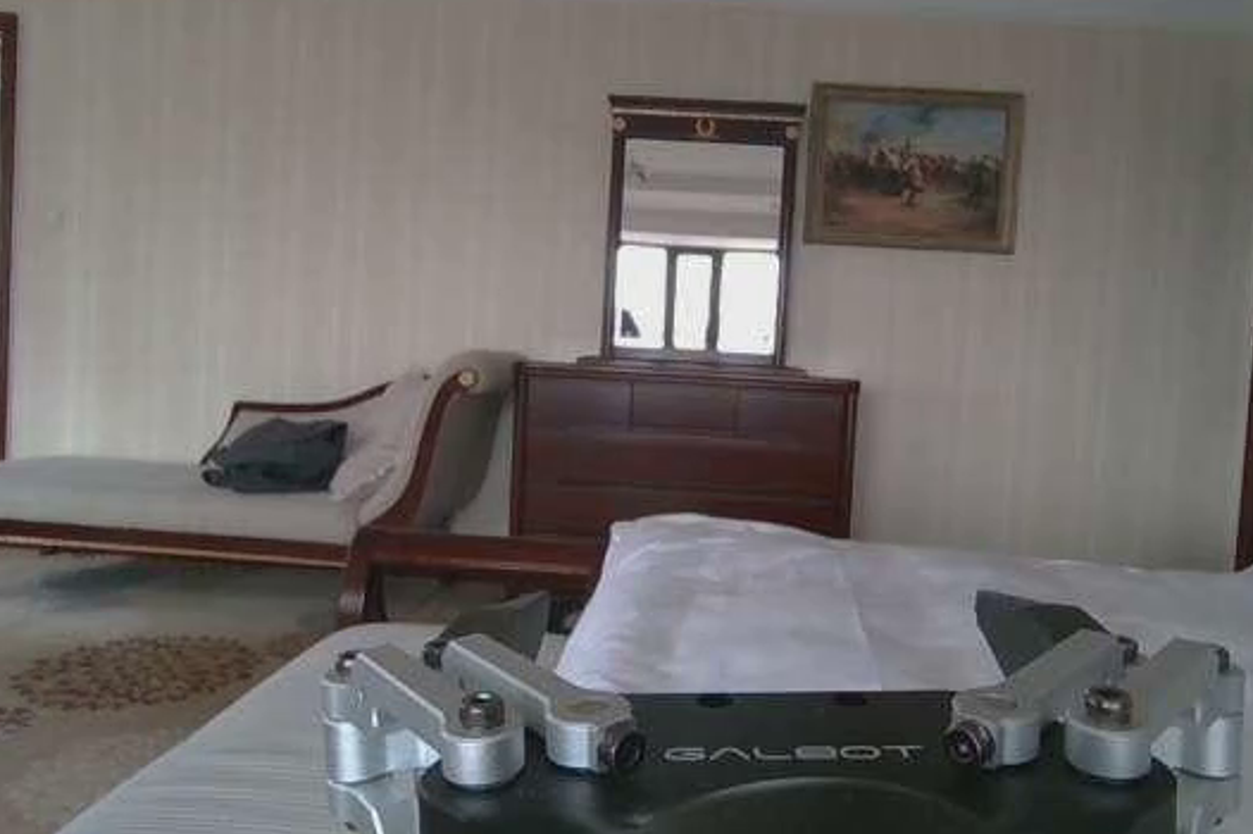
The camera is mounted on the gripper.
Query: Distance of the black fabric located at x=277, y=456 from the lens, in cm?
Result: 312.4 cm
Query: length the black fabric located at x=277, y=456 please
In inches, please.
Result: 18.9 in
